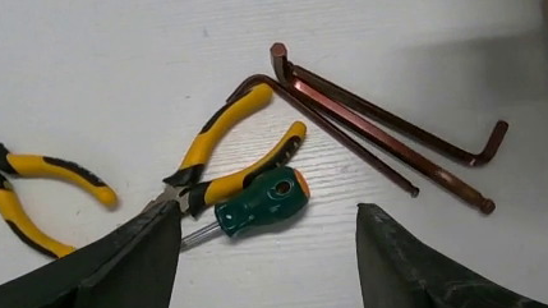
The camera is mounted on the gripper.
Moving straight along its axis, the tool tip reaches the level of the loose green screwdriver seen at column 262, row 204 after 94 mm.
